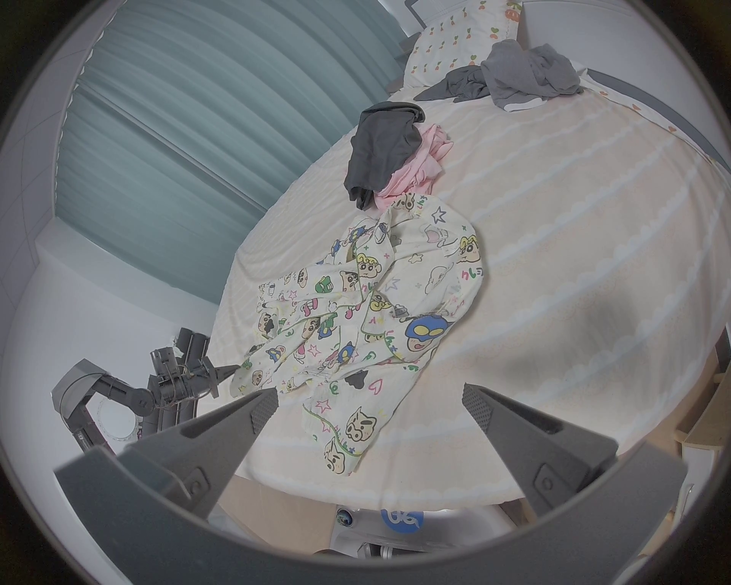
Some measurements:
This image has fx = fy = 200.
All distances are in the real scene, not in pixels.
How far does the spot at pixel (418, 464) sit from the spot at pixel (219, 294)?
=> 2.743m
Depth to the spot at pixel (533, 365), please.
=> 0.147m
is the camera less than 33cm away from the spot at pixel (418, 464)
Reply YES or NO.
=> YES
